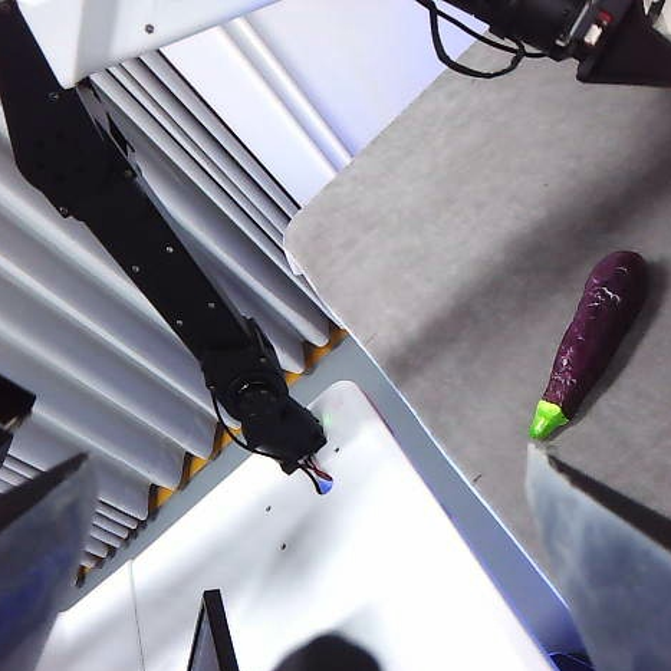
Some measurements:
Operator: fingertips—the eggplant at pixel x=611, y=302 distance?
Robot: about 432 millimetres
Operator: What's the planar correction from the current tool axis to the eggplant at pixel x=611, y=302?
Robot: right: 225 millimetres and down: 80 millimetres
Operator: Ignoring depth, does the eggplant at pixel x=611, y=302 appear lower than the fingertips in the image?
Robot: no
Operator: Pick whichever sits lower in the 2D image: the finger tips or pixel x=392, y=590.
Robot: pixel x=392, y=590
